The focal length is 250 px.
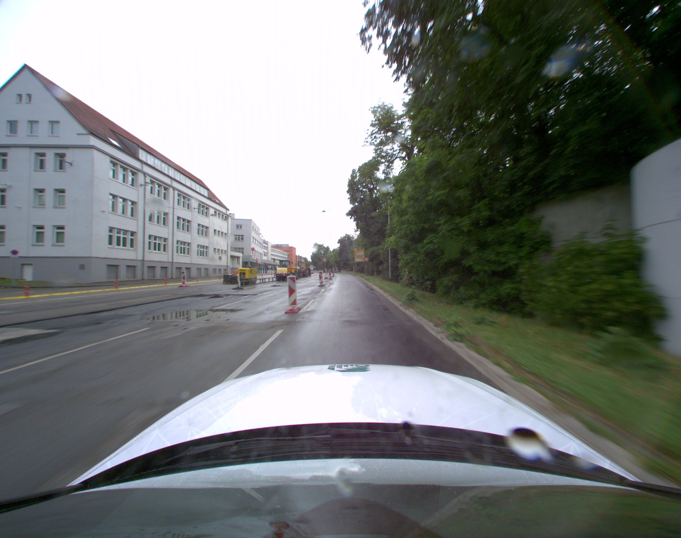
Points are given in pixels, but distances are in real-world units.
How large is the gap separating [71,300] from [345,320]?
1303 centimetres

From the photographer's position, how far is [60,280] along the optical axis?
85.4 ft

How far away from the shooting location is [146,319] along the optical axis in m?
7.63

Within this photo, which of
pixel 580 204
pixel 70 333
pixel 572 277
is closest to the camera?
pixel 70 333

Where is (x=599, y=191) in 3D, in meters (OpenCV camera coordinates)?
(7.36, -2.18, 7.36)

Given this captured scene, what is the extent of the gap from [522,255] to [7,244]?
44.4 meters

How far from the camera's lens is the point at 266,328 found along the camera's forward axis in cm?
626

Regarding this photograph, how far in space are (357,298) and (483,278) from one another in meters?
5.53

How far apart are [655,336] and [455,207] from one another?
6.95 meters

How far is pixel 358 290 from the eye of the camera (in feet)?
53.2

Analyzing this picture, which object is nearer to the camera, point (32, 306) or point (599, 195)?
point (599, 195)

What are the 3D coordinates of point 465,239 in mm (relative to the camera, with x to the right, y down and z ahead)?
(4714, -1096, 9958)

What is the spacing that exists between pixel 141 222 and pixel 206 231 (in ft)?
53.4

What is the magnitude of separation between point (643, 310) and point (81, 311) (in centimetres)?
1586

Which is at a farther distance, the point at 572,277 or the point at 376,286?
the point at 376,286

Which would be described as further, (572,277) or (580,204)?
(580,204)

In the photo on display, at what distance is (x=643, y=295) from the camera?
540 cm

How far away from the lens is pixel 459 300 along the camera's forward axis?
36.0 feet

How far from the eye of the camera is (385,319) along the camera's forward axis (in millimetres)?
7349

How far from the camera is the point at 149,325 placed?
22.2 ft

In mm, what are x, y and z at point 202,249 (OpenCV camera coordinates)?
(-26529, -3281, 47306)

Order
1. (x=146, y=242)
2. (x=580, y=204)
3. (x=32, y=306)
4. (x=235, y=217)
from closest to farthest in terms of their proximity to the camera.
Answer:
(x=580, y=204), (x=32, y=306), (x=146, y=242), (x=235, y=217)

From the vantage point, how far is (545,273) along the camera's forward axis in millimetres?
7588
